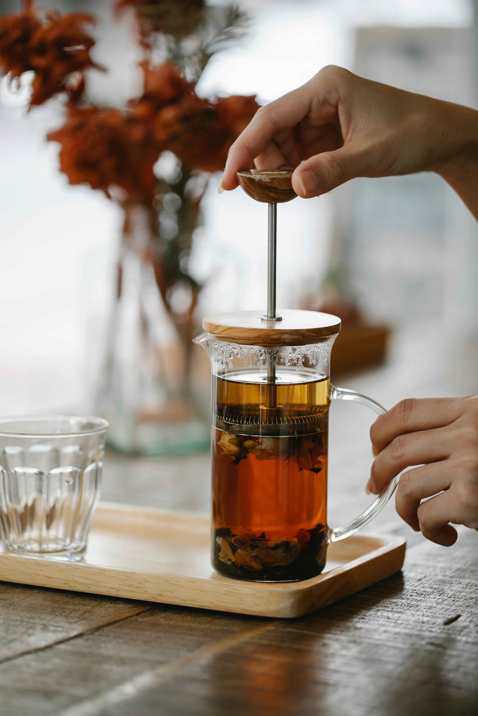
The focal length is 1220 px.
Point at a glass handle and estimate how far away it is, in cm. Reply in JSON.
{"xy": [383, 494], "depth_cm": 80.3}
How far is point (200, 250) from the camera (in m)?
1.397
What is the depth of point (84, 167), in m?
1.166
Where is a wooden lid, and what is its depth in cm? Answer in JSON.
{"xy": [271, 331], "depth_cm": 73.8}
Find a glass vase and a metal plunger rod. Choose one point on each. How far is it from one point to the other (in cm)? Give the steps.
Glass vase: at (148, 361), depth ≈ 139.3 cm
Metal plunger rod: at (271, 297), depth ≈ 78.7 cm
Gap across the image ≈ 13.2 cm
Depth gap = 139.3 - 78.7 = 60.6 cm
Total distance = sqrt(gap across the image^2 + depth gap^2) = sqrt(13.2^2 + 60.6^2) = 62.0 cm
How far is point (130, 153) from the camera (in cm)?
122.8
